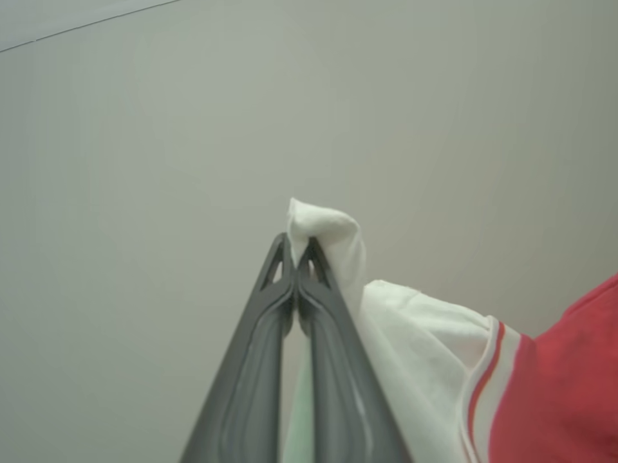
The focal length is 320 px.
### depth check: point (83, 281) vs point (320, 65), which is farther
Point (320, 65)

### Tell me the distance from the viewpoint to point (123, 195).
408 mm

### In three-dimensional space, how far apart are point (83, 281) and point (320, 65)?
441 mm

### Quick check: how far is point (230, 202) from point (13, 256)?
344 mm

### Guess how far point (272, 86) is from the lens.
462 mm

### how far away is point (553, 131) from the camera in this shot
474 mm

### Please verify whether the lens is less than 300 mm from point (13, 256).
No

